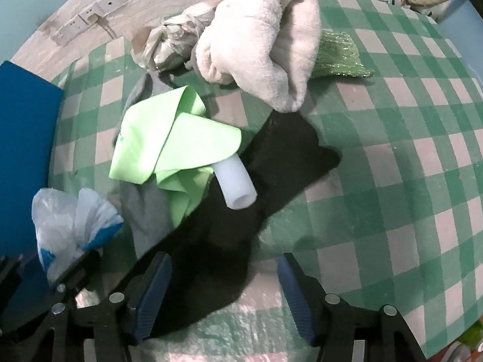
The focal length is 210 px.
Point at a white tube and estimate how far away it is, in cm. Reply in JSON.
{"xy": [233, 178], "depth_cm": 12.9}
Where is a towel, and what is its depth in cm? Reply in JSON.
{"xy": [260, 42], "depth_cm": 8.7}
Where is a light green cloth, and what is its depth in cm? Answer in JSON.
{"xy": [167, 138], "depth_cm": 14.3}
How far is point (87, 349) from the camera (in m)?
0.145
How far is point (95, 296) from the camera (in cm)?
16.0
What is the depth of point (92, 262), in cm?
13.8
